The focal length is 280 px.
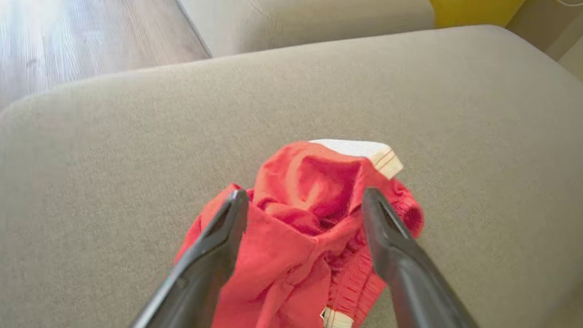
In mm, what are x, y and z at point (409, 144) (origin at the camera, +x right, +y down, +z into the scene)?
(159, -26, 380)

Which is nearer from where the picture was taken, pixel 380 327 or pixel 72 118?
pixel 380 327

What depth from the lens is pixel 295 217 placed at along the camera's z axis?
222mm

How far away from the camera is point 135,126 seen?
0.337 metres

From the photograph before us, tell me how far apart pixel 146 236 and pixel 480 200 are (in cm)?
37.7

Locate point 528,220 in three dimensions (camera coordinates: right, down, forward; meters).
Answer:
(0.297, 0.071, 0.345)

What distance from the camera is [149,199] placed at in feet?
0.931

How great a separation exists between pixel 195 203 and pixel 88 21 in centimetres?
111.2

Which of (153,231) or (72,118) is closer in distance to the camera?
(153,231)

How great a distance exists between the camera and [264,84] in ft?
1.337

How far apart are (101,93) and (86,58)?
2.349 ft

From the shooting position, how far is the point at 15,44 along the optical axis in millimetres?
891

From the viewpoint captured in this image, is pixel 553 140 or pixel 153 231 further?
pixel 553 140

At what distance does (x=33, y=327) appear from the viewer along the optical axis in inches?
8.73

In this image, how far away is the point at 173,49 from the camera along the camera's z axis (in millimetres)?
996

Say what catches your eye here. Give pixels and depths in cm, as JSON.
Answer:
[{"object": "seat", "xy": [107, 145], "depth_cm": 31.7}]

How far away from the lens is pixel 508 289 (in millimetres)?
293

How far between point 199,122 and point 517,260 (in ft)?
1.320
